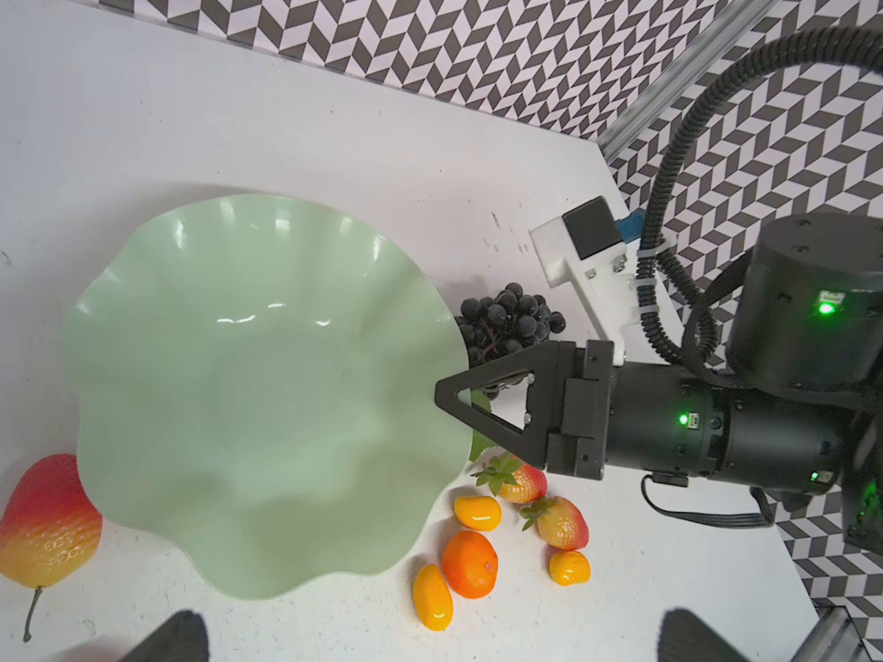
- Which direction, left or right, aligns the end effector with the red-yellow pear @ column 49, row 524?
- My answer: left.
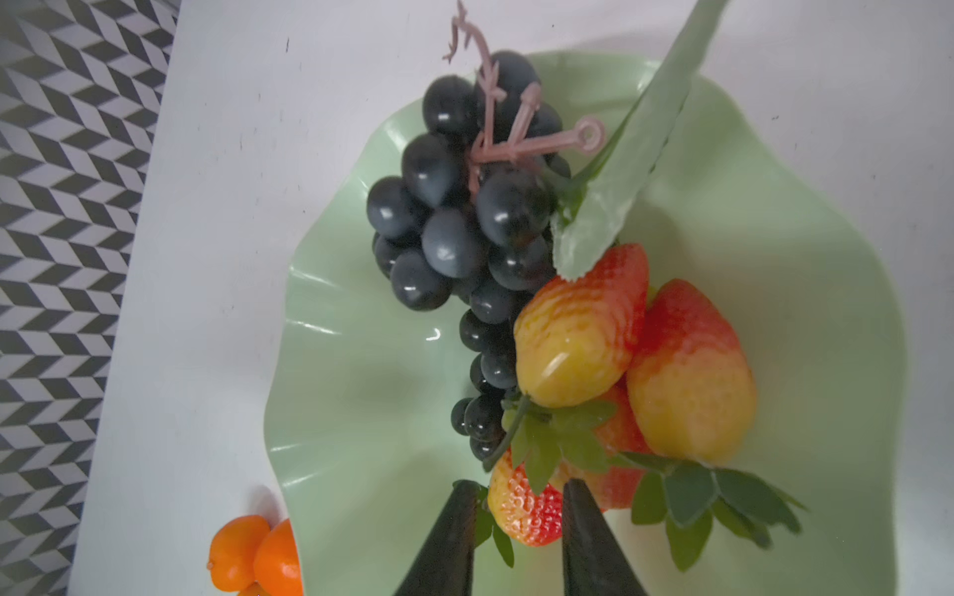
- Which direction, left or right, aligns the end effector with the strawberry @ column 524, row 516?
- My answer: right.
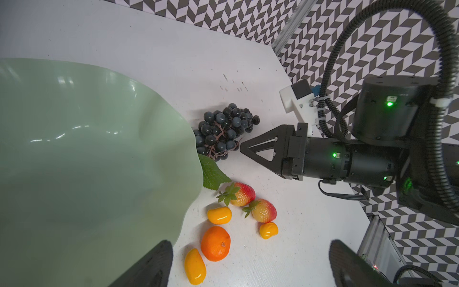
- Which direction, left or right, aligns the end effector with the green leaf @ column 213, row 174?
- My answer: left.
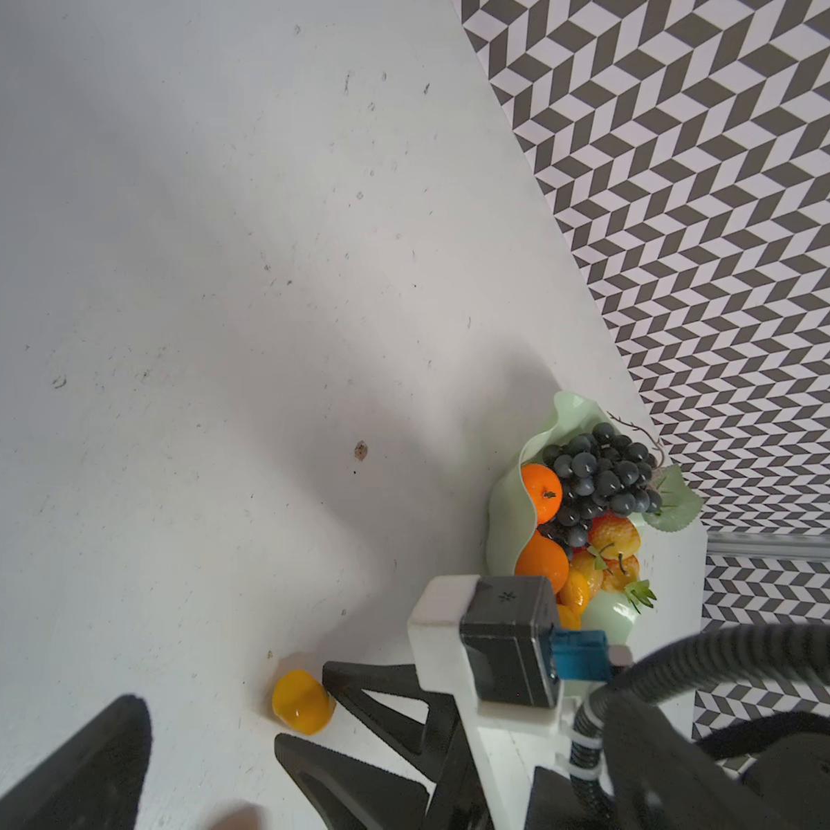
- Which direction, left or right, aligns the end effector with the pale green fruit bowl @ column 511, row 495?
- My answer: right.
